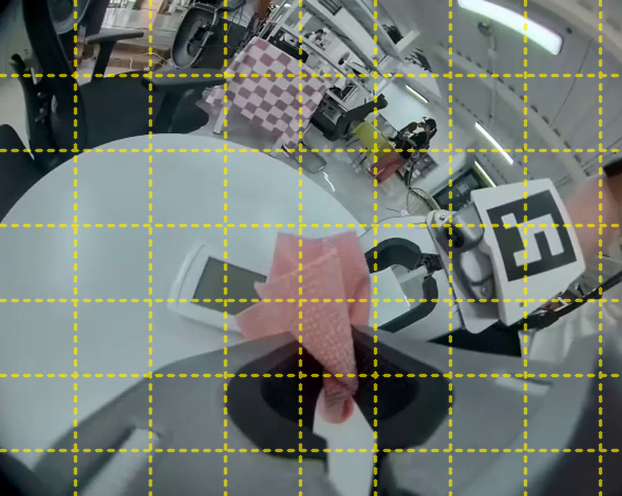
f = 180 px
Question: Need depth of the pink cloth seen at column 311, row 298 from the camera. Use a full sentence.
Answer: The camera is separated from the pink cloth seen at column 311, row 298 by 7.8 centimetres.

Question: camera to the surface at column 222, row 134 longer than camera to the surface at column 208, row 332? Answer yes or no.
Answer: Yes.

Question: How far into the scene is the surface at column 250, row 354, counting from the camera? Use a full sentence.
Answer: The range from the camera to the surface at column 250, row 354 is 7.0 centimetres.

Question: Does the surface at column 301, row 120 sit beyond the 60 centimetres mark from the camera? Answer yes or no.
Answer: Yes.

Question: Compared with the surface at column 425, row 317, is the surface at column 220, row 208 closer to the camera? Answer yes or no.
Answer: No.

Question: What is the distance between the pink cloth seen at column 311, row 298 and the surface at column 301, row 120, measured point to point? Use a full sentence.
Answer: distance from the pink cloth seen at column 311, row 298 to the surface at column 301, row 120 is roughly 142.4 centimetres

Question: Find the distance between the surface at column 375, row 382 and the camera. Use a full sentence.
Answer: Looking through the camera, the surface at column 375, row 382 is about 7.4 centimetres away.

